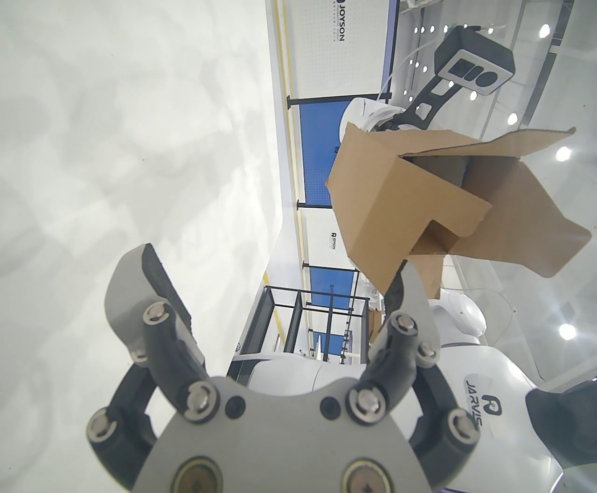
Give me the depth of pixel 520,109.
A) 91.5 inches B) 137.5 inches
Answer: B
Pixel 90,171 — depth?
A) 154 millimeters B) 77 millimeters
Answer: A
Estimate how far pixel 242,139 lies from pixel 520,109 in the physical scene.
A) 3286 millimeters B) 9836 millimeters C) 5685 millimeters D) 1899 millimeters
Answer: C
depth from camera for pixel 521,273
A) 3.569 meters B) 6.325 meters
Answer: A
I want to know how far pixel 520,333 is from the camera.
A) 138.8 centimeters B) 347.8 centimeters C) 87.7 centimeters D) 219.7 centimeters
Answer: B
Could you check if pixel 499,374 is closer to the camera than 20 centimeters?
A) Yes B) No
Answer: B
